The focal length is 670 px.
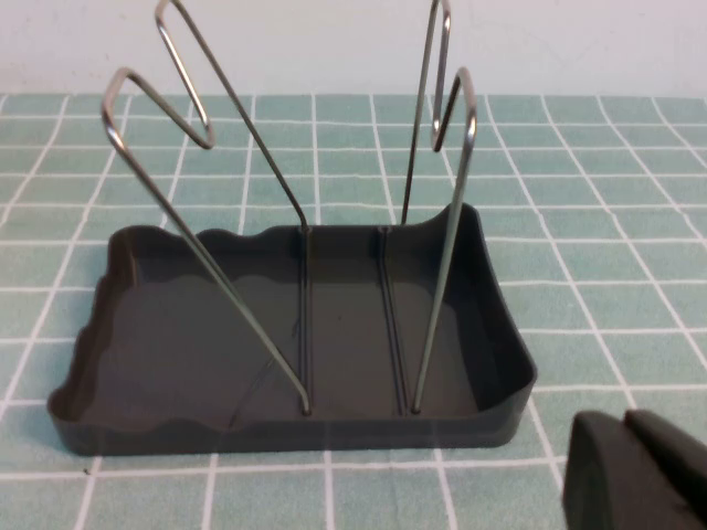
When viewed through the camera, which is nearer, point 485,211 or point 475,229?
point 475,229

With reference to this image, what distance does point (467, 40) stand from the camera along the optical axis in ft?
1.85

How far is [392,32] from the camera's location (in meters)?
0.54

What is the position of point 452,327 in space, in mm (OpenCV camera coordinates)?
(55, 26, 366)

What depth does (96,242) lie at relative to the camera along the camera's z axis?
0.40 metres

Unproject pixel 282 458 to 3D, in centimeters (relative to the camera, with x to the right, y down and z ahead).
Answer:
(-3.1, 8.0, 29.9)

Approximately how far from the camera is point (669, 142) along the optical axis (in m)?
0.55

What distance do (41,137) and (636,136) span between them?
46.3 cm

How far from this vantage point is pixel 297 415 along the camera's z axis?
0.32 meters

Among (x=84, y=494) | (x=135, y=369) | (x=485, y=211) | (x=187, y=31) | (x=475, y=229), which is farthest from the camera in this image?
(x=187, y=31)

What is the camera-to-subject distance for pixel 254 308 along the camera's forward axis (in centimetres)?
36.6

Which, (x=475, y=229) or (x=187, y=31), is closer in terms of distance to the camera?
(x=475, y=229)

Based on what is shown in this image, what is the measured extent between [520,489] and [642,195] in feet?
0.91

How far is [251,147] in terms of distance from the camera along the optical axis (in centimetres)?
49.9

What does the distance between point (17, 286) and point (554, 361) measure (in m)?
0.29

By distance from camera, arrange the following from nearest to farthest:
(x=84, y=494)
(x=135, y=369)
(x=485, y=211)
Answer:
(x=84, y=494)
(x=135, y=369)
(x=485, y=211)

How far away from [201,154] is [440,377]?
0.26 m

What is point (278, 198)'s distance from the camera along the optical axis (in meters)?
0.45

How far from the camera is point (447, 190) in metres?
0.47

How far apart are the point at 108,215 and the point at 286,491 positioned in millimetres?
226

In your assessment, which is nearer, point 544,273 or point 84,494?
point 84,494

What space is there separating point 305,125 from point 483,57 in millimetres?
169

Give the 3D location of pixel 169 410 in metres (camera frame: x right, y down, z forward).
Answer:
(-0.085, 0.061, 0.314)
